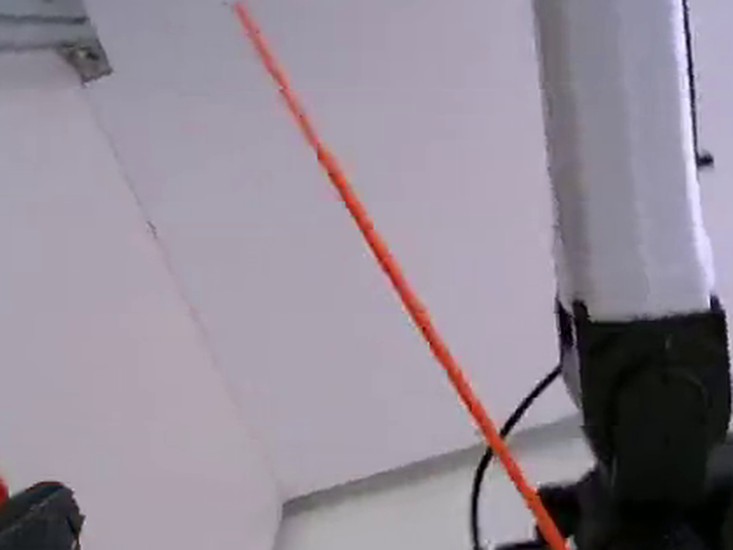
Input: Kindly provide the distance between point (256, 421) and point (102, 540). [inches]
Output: 14.4 inches
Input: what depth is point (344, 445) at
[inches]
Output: 37.7 inches
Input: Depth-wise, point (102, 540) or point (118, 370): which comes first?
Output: point (102, 540)
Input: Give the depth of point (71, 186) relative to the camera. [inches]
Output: 28.0 inches
